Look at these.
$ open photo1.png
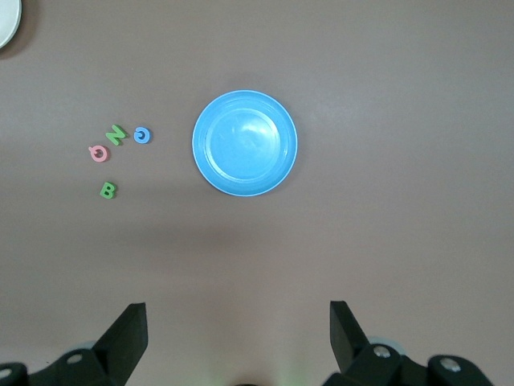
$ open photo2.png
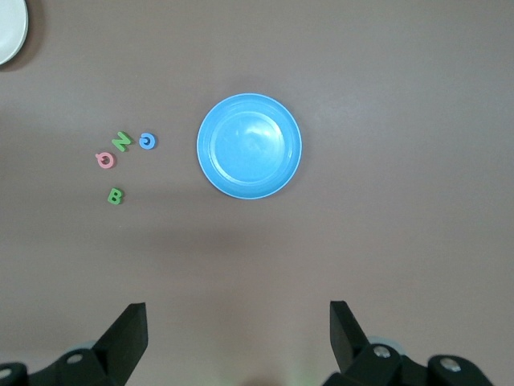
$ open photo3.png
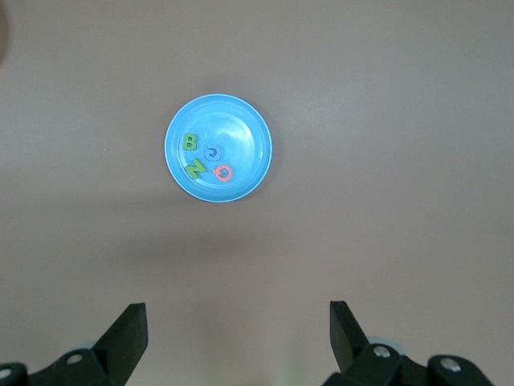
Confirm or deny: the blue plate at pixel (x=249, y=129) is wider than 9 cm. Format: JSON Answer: {"answer": true}
